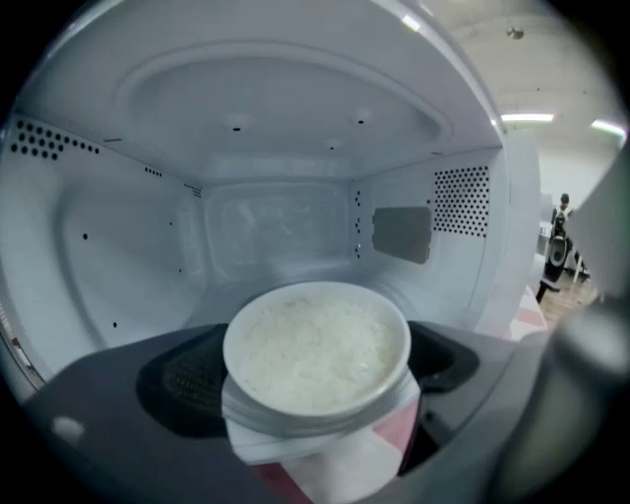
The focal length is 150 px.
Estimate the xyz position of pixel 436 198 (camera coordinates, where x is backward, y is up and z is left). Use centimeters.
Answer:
(-12.8, 5.7, -12.5)

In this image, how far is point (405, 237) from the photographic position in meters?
0.177

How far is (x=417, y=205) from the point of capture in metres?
0.152

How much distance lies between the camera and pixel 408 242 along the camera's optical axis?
17.3 centimetres

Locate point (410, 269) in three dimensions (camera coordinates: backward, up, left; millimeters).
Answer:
(-170, -22, -117)

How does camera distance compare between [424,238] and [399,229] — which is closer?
[424,238]

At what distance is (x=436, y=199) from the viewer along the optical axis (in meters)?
0.128

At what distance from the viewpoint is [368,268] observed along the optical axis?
9.90 inches

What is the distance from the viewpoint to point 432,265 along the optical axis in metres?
0.142

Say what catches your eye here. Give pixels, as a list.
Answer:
- open white microwave [284,236]
- white bowl [316,345]

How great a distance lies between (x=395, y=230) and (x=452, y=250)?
0.271 feet

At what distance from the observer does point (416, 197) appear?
0.499ft

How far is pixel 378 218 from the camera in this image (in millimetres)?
221

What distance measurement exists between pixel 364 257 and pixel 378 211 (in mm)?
86

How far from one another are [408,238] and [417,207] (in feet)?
0.135
